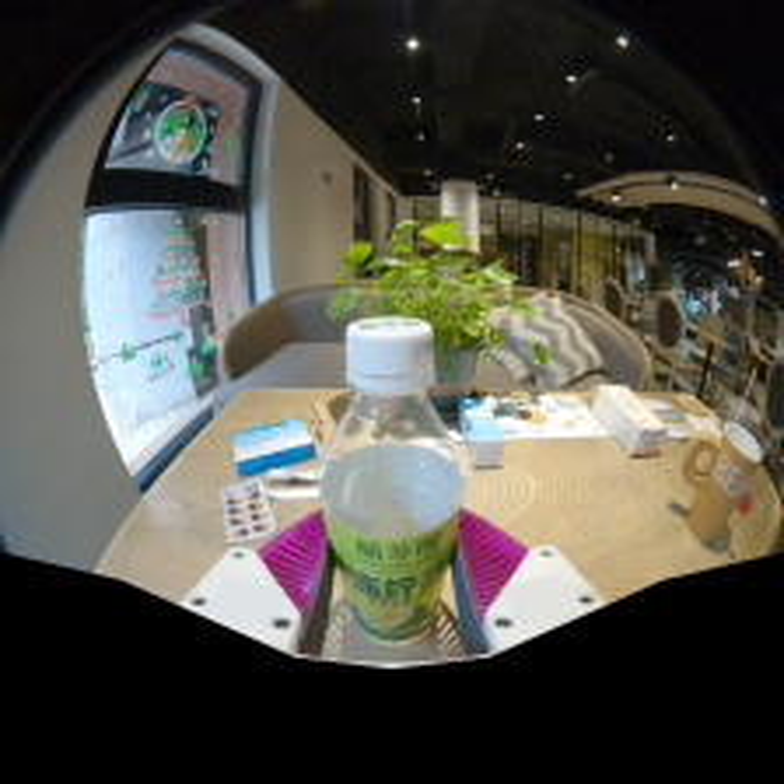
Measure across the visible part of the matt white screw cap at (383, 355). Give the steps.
Real span ≈ 2.6 cm
Edges: (348, 355), (432, 355)
Span in the image = 432 - 348 = 84 px
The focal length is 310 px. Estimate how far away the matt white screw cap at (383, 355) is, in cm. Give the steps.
Depth = focal length · real span / span in the image = 310 · 2.6 / 84 = 9.6 cm
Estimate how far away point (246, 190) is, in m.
1.301
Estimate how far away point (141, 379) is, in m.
0.820
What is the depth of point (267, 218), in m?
1.427
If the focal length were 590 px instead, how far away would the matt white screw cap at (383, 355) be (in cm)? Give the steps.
Depth = focal length · real span / span in the image = 590 · 2.6 / 84 = 18.3 cm
